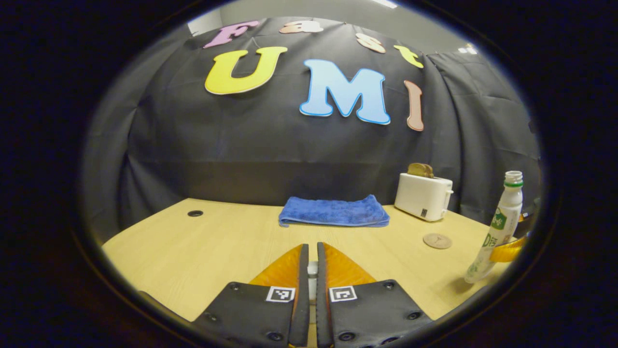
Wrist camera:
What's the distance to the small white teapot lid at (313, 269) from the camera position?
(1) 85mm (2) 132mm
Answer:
1
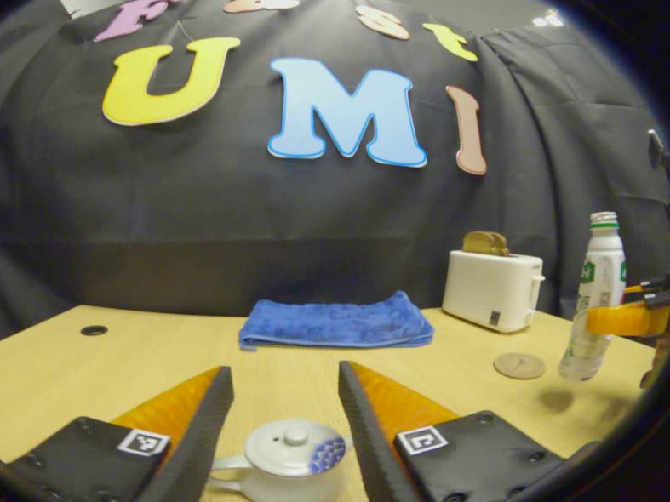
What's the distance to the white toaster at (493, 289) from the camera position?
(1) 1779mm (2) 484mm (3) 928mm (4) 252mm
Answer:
2
